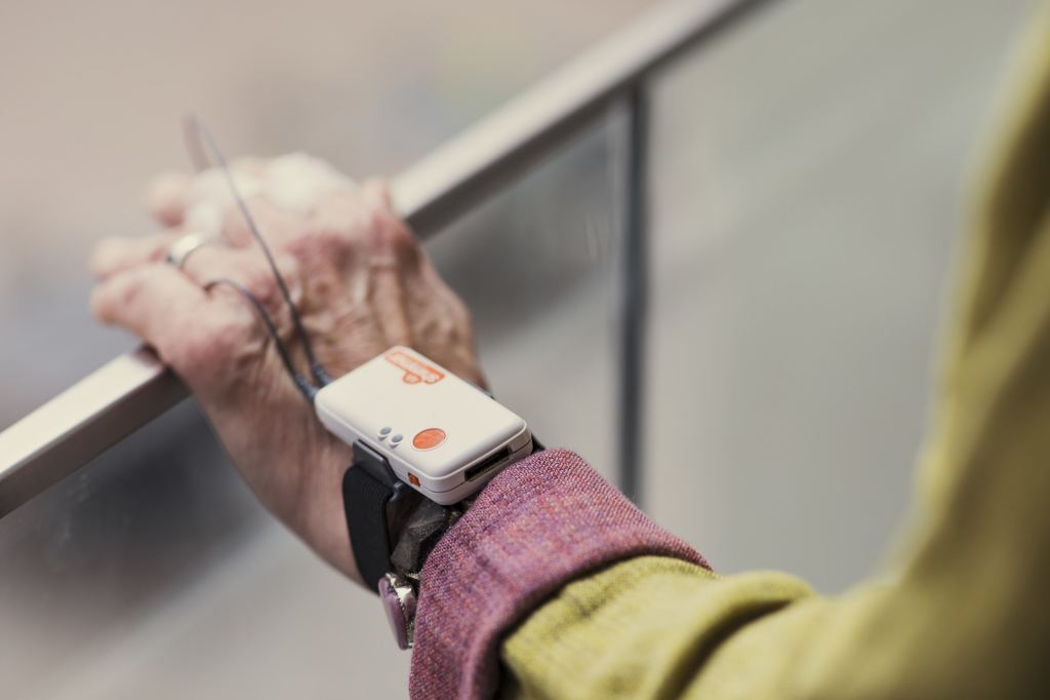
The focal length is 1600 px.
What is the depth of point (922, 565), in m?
0.416
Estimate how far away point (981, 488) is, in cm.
40.4
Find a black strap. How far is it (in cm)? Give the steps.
Position in the image: (378, 510)
Endpoints: (365, 583), (385, 457)
Size in the image = √((385 − 365)² + (583 − 457)²) = 128 px
True size ≈ 4.8 cm
Depth = focal length × true size / size in the image = 1600 × 4.8 / 128 = 60.0 cm
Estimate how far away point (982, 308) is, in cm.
40.0
